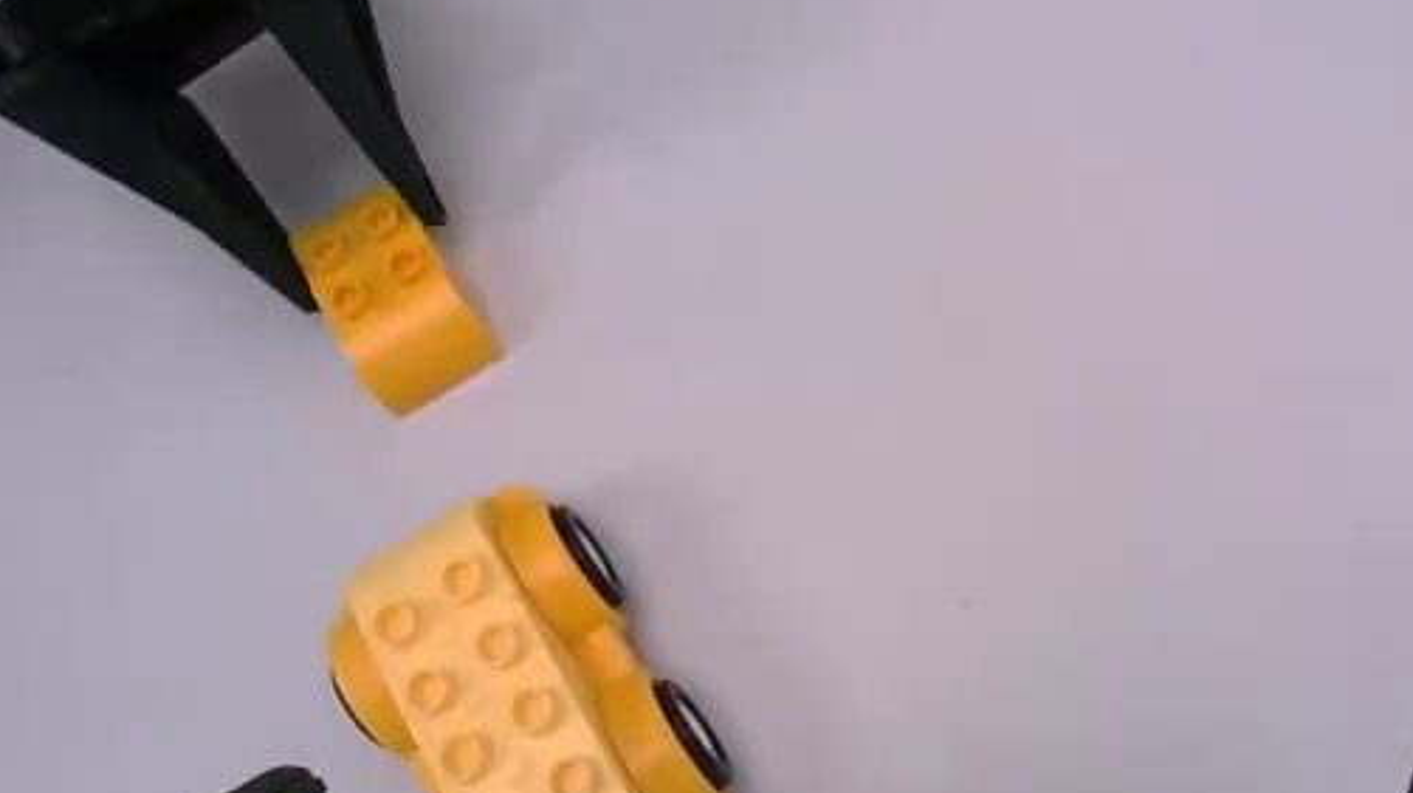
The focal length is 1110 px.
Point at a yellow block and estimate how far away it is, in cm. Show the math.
Location: (410, 334)
Endpoints: (339, 216), (447, 389)
Size in pixels = √((447 - 339)² + (389 - 216)²) = 204 px
True size ≈ 5.2 cm
Distance = focal length · true size / size in pixels = 1110 · 5.2 / 204 = 28.3 cm
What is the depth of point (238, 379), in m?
0.293
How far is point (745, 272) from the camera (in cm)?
29.1
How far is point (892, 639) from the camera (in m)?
0.255
